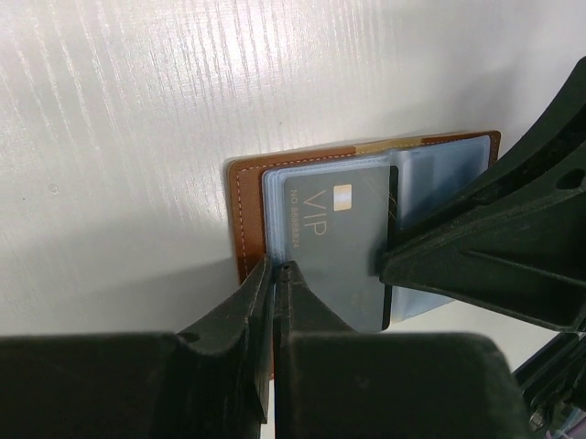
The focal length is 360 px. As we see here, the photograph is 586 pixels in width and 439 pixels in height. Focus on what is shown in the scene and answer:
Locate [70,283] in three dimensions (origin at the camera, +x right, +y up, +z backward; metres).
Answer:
(-0.074, -0.019, -0.117)

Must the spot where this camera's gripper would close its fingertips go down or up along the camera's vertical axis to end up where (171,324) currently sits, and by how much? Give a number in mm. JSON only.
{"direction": "down", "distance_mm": 20}

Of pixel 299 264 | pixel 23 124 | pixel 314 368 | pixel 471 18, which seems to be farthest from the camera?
pixel 471 18

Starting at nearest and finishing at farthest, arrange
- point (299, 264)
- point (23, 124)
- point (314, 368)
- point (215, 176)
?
point (314, 368)
point (23, 124)
point (215, 176)
point (299, 264)

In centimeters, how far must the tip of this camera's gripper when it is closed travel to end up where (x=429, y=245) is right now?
6.4

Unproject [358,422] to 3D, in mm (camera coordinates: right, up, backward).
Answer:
(5, -16, -29)

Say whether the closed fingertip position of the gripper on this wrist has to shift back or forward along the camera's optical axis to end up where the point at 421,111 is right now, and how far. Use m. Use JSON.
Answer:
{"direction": "forward", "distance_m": 0.029}

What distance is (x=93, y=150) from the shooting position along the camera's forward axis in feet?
0.362

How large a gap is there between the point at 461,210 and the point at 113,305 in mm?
147

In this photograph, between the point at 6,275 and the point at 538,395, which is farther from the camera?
the point at 538,395

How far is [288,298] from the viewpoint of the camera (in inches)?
3.90

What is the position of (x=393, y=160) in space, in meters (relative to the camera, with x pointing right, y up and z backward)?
(0.044, 0.029, -0.162)

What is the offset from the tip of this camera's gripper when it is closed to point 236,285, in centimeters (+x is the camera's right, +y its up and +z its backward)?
(-1.8, -0.7, -0.1)

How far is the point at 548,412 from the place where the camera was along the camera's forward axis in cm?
39.0

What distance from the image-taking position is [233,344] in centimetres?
6.4

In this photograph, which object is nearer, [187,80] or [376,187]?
[187,80]

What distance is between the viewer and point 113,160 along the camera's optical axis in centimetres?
11.4

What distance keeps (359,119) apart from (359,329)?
0.103m

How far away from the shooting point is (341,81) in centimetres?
14.9

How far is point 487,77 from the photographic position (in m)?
0.197

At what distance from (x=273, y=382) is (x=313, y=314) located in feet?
0.131

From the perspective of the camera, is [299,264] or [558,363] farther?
[558,363]

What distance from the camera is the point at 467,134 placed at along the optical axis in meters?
0.194

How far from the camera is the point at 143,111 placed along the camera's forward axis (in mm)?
115

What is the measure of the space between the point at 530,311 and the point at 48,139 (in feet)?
0.618

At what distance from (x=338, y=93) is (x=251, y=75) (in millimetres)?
40
